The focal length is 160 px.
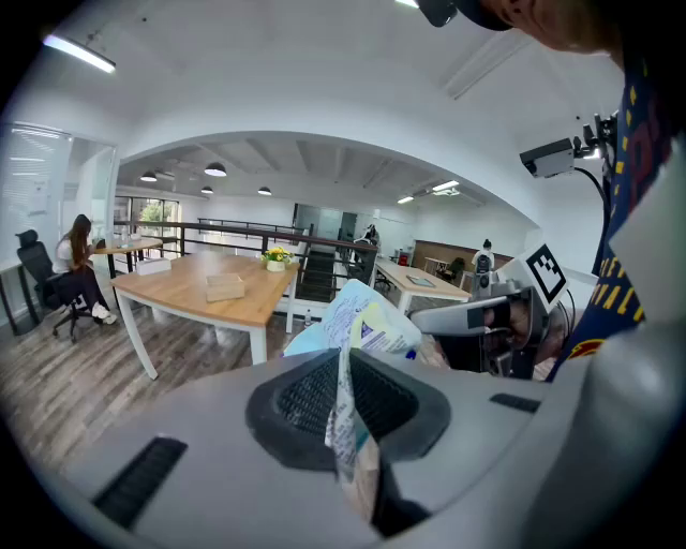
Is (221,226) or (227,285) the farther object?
(221,226)

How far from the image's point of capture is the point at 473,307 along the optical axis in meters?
0.134

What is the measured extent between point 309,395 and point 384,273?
71.40 inches

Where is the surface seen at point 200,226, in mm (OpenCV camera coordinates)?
(-1725, -548, 1558)

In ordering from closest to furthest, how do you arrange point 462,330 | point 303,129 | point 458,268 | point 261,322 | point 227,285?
point 462,330, point 261,322, point 227,285, point 303,129, point 458,268

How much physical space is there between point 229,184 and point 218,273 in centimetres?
705.0

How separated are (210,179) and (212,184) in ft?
0.877

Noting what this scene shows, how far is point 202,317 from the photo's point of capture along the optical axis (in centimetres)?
49.8

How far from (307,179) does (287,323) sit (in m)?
6.067

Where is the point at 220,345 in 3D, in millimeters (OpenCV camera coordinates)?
(-1096, 663, 1169)

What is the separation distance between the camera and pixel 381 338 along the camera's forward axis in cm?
12.5

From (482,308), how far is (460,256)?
5291 millimetres

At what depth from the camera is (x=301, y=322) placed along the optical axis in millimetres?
1782

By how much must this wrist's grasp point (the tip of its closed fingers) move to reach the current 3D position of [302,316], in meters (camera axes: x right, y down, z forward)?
(-0.479, 0.476, 1.719)

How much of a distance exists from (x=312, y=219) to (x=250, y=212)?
2.661 metres

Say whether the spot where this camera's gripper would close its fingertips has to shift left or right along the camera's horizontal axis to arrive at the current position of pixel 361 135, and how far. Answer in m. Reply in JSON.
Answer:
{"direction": "right", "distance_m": 0.195}

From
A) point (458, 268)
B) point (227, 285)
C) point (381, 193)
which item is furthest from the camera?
point (381, 193)

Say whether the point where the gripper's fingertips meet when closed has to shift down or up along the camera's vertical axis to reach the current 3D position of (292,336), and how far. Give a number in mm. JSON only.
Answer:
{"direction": "down", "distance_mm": 599}

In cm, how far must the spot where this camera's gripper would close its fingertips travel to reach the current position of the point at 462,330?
11.4

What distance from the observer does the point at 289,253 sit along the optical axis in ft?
3.723

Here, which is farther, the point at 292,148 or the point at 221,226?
the point at 292,148

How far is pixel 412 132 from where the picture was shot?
57.87 inches

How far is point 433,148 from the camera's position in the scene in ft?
4.999

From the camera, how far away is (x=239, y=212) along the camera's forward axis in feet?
19.528

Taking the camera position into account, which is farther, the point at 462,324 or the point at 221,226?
the point at 221,226

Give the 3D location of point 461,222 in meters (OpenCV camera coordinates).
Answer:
(3.632, -1.515, 4.213)

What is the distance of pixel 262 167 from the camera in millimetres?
5276
